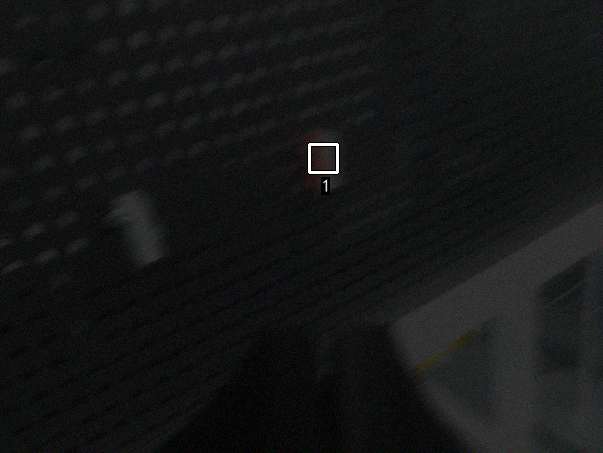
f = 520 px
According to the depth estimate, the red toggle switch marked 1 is 339 millimeters from the camera.
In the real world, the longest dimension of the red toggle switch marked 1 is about 40 millimeters.
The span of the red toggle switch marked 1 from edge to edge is 20 millimeters.
